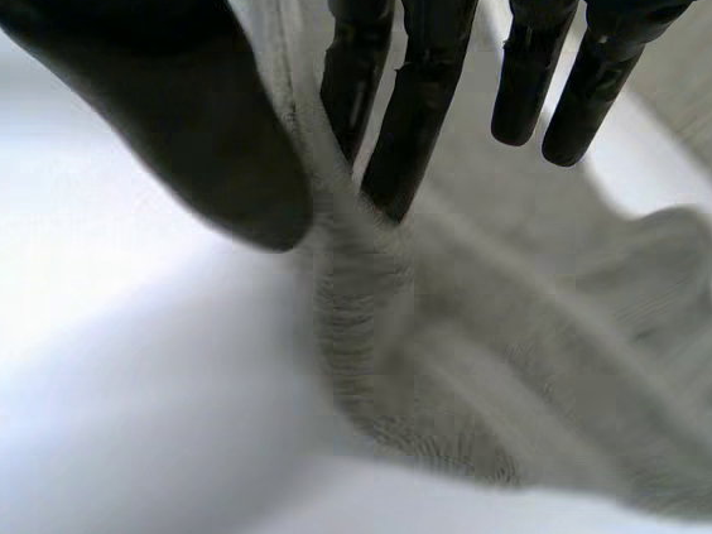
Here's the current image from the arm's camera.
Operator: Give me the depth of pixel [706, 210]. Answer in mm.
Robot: 557 mm
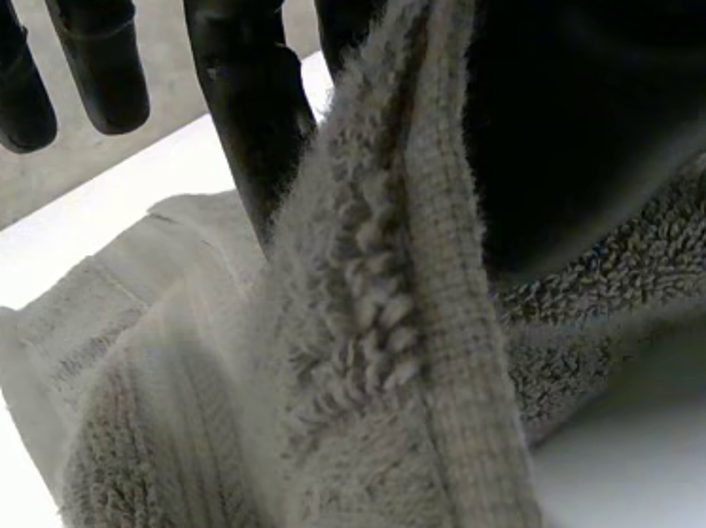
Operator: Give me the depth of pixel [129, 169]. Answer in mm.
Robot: 651 mm
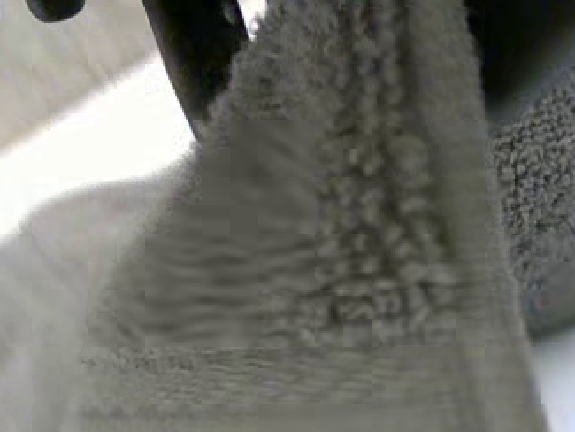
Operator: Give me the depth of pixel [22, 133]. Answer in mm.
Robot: 666 mm
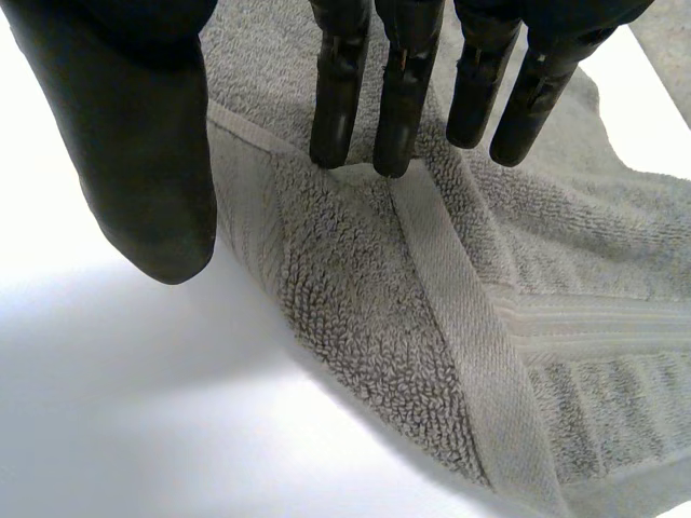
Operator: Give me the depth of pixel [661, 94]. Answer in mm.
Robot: 601 mm
